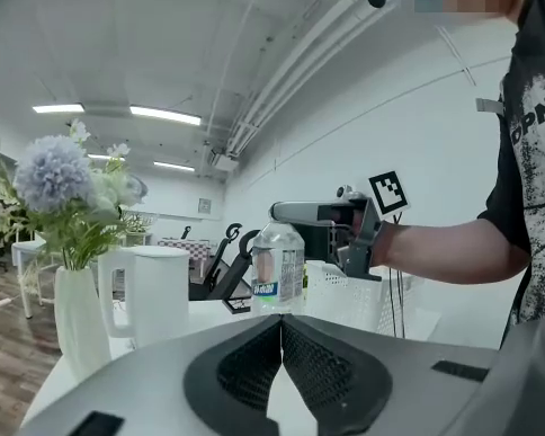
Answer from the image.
Quick check: how far is point (381, 247) from point (321, 117)? [centimeters] 202.6 centimetres
Find the distance between point (396, 208) and the camera. [centimeters] 19.4 centimetres
Which of these two is further from the camera: point (423, 267), point (419, 166)? point (419, 166)
